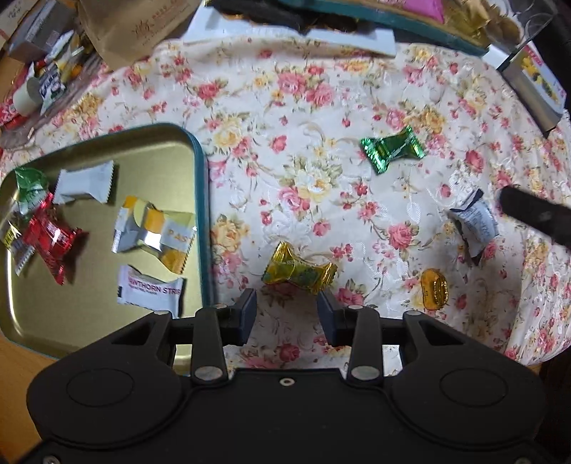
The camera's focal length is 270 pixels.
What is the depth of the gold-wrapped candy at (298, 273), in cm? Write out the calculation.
Physical size ~ 4.9 cm
Endpoints: (270, 260), (326, 286)
Size in the image = sqrt((326 - 270)**2 + (286 - 260)**2) = 62 px
Depth = focal length * physical size / size in the image = 270 * 4.9 / 62 = 21.3 cm
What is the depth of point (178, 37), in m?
0.220
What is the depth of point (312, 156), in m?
0.219
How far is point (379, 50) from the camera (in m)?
0.216
